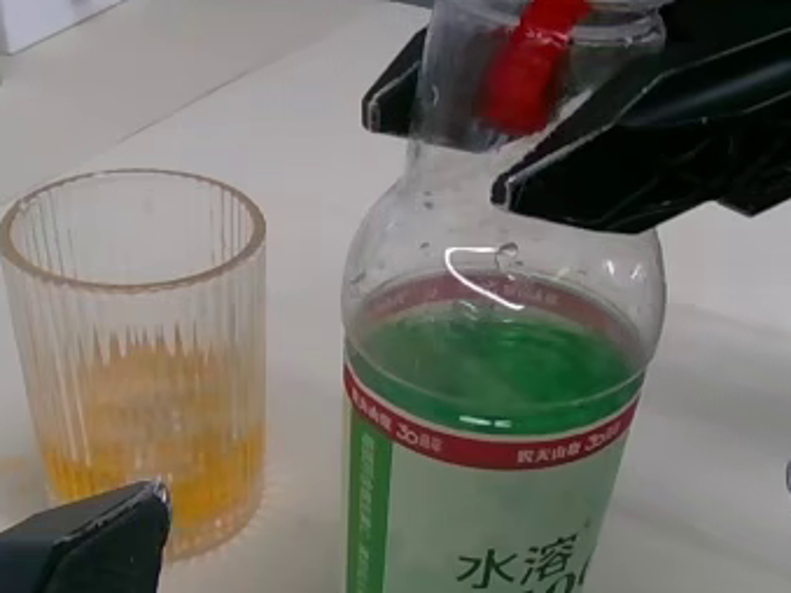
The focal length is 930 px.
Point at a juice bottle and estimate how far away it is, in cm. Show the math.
Pixel: (502, 332)
Edge pixels: (347, 280), (662, 310)
Size in the image = √((662 − 347)² + (310 − 280)²) = 316 px
Real size ≈ 6.2 cm
Distance = focal length × real size ÷ size in the image = 930 × 6.2 ÷ 316 = 18.2 cm
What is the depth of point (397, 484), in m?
0.193
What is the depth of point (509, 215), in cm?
16.3
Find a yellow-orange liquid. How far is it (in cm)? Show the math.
Pixel: (166, 414)
Edge pixels: (43, 450), (262, 450)
Size in the image = 262 − 43 = 219 px
Real size ≈ 6.4 cm
Distance = focal length × real size ÷ size in the image = 930 × 6.4 ÷ 219 = 27.2 cm
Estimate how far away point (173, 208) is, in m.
0.271
